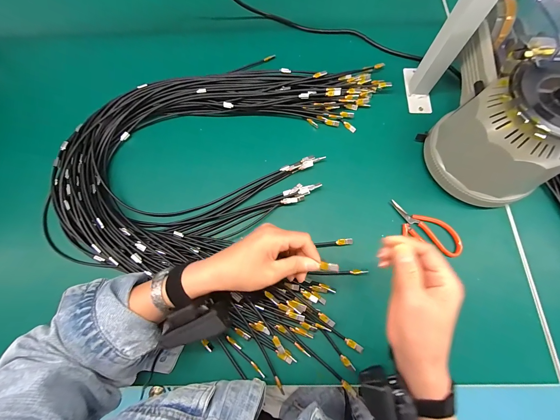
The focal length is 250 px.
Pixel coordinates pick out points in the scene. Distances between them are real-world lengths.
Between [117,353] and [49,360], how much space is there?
2.55 inches

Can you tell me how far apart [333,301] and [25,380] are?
1.086ft

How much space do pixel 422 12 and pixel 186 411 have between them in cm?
79.5

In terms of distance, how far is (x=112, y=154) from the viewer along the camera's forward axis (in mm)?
429

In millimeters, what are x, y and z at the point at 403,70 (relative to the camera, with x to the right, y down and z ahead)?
(230, -261, 464)

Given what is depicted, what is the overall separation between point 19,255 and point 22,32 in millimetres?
584

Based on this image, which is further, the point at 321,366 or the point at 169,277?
the point at 321,366

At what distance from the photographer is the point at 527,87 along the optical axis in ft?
0.969

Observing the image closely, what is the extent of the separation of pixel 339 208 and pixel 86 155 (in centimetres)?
41.9

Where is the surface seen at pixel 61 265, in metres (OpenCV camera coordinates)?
(-0.717, 0.180, 0.813)

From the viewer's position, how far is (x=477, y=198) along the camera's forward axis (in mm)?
370

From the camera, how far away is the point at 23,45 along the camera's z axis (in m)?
0.636

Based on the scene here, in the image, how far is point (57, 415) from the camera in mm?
210

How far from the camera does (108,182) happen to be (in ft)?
1.345

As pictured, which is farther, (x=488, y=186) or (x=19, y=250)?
(x=19, y=250)

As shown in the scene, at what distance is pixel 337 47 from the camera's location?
0.488 metres

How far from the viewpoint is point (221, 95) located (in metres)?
0.432

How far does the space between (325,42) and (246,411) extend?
0.598 metres

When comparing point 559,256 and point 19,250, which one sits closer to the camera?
point 559,256

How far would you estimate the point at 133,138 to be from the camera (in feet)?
1.463

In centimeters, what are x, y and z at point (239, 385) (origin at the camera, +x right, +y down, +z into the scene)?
(-4.4, 19.2, 27.2)

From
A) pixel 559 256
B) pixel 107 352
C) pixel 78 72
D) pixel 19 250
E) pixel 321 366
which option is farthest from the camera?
pixel 78 72

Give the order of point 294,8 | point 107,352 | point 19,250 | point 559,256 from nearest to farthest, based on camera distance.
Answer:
point 107,352
point 559,256
point 294,8
point 19,250
